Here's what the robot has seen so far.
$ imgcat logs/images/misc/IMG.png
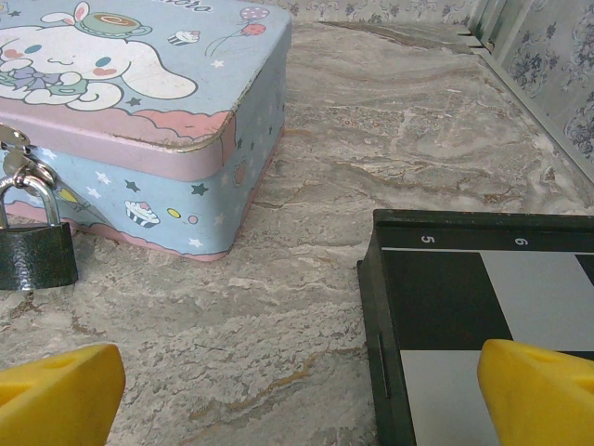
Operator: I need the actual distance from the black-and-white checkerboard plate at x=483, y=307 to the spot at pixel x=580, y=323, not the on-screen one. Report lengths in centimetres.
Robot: Roughly 3.4 cm
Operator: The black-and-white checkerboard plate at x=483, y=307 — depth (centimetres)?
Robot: Roughly 13.0 cm
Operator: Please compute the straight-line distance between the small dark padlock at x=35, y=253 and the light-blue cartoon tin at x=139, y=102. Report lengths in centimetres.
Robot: Roughly 8.5 cm
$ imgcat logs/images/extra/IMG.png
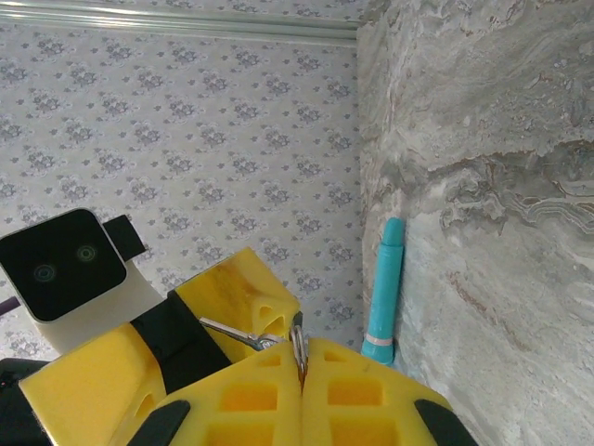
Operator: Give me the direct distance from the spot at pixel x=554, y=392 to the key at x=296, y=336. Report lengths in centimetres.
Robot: Roughly 24.1 cm
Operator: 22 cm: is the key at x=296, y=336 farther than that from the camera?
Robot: No
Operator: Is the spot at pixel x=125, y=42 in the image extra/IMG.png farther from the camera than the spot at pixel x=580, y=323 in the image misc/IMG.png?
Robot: Yes
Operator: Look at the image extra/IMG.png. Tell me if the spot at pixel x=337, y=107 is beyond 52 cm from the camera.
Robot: Yes
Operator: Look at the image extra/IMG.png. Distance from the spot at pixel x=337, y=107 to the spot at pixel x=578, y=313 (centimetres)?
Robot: Roughly 58.5 cm
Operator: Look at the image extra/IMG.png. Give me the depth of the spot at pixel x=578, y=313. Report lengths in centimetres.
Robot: Roughly 22.1 cm
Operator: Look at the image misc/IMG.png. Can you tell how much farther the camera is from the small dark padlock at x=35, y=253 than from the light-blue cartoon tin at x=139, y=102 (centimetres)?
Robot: Roughly 2.1 cm
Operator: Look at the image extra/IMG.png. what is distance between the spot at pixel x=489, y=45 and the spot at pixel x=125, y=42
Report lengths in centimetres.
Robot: Roughly 64.9 cm
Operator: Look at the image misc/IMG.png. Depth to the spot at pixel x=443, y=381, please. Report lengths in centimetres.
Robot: Roughly 11.3 cm
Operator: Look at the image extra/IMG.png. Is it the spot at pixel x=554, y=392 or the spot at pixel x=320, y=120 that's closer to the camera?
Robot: The spot at pixel x=554, y=392
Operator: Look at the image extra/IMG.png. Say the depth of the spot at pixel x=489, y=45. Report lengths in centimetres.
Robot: Roughly 30.8 cm
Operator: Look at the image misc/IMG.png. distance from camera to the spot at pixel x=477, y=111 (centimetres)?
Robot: Roughly 28.4 cm
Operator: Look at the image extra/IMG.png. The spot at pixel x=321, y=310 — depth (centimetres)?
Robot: Roughly 67.2 cm
